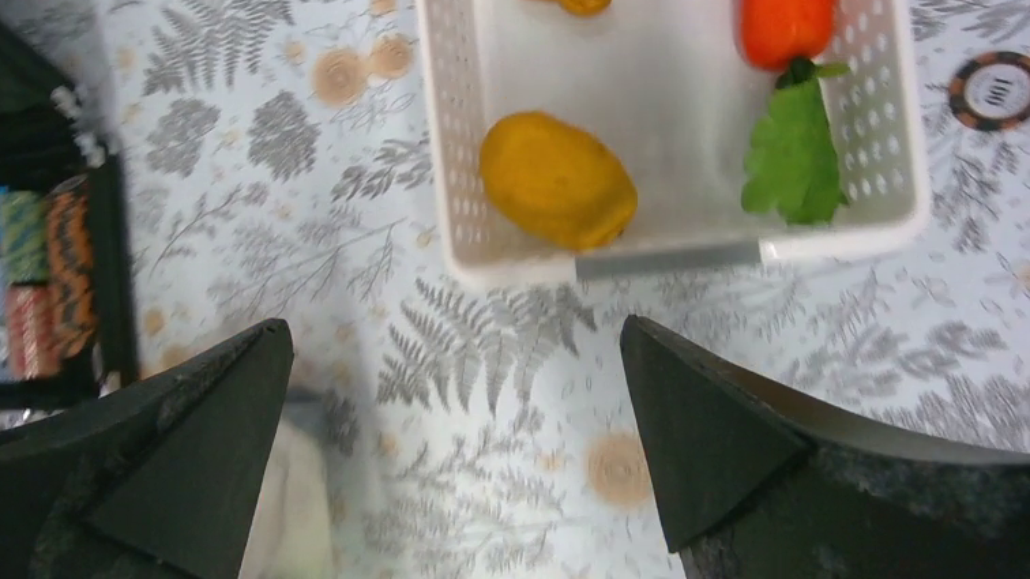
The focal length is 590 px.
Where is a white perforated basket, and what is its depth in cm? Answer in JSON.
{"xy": [634, 71], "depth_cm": 34.4}
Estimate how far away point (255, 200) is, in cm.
42.7
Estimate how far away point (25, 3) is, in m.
0.495
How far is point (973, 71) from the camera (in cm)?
29.5
